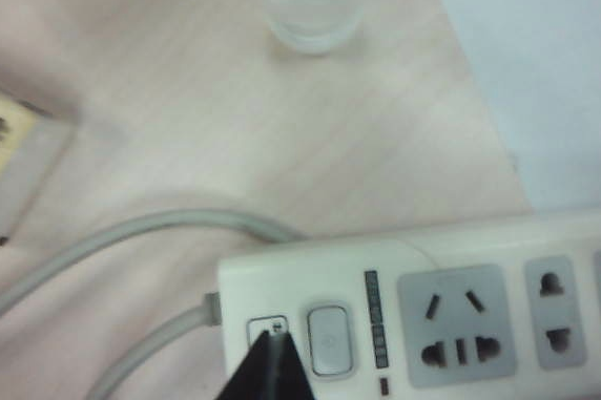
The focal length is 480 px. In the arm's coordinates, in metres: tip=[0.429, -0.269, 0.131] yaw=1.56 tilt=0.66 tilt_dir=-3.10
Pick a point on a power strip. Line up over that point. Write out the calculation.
Power strip: pixel (450, 307)
Spot straight below the gripper: (298, 297)
Gap right in the image ~ 0.048 m
Gap up in the image ~ -0.002 m
Image right, in the arm's axes = (cos(yaw), sin(yaw)) = (cos(1.56), sin(1.56)) = (0.011, 1.000)
Image up, in the arm's axes = (-sin(yaw), cos(yaw)) = (-1.000, 0.011)
Move = gap right * image right + gap up * image up = 0.048 * (0.011, 1.000) + (-0.002) * (-1.000, 0.011) = (0.003, 0.048) m
New position = tip + move = (0.429, -0.269) + (0.003, 0.048) = (0.432, -0.221) m
Distance to move = sqrt(0.003**2 + 0.048**2) = 0.048 m
Lined up already (within 0.02 m)? 0.048 >= 0.02, so no
